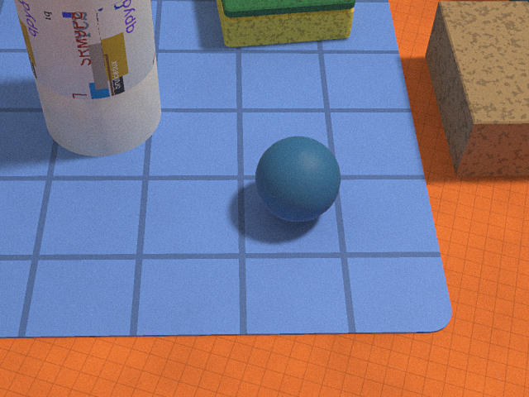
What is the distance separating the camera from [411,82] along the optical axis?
1.461ft

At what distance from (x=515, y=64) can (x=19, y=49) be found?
0.269 m

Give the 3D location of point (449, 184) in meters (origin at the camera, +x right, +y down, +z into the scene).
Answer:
(0.093, -0.007, 0.399)

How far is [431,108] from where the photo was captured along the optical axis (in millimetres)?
433

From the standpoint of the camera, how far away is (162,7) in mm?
477

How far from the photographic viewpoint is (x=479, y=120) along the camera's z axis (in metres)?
0.372

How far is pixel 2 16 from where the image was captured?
46.7 centimetres

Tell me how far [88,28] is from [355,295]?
16.4 centimetres

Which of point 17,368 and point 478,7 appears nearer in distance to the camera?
point 17,368

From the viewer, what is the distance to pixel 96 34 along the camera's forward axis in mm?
342

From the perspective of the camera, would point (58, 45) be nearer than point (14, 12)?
Yes

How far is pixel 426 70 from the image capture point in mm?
452

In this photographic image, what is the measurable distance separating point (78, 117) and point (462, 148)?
18.7 cm

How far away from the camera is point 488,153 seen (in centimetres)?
38.9

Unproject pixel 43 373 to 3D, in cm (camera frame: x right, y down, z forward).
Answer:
(-9.1, 7.2, 32.8)

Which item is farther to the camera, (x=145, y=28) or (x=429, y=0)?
(x=429, y=0)

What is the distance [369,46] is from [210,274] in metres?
0.180
